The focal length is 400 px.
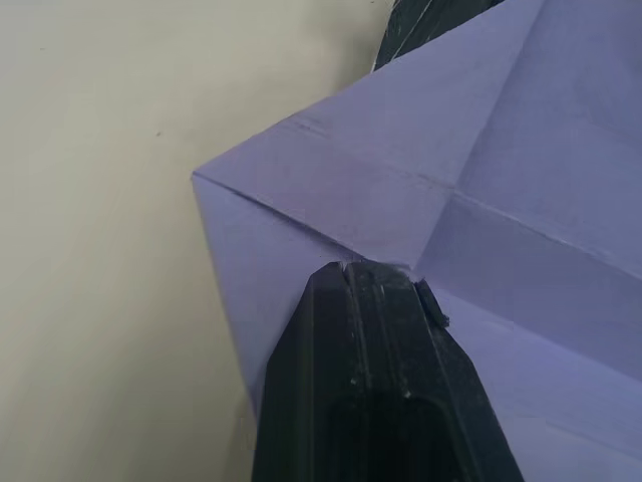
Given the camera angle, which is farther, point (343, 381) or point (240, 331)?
point (240, 331)

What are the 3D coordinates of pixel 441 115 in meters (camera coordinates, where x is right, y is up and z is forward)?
(0.032, 0.033, 0.104)

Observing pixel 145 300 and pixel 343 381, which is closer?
pixel 343 381

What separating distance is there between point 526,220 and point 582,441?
2.10 inches

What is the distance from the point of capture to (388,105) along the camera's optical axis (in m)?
0.10

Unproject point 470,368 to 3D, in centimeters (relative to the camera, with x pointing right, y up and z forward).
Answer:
(2.4, -2.1, 6.3)

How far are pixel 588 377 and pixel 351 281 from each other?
7.1 cm

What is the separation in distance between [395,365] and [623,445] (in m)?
0.07

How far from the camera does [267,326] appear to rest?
8.6cm

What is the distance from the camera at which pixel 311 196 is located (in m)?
0.10

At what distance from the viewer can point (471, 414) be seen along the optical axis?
5.6cm

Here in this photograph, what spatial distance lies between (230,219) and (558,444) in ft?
0.31

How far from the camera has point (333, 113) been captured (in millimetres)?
104

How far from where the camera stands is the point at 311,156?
10.3 centimetres

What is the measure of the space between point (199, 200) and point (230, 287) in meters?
0.03

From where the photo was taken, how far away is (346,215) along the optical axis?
0.10 meters

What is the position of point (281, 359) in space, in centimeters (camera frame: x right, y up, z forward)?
(-0.7, -2.0, 6.5)

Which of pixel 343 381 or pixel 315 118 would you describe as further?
pixel 315 118

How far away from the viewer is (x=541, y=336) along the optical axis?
10.1 centimetres

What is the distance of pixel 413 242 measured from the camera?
0.326ft

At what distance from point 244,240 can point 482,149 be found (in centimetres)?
6.5
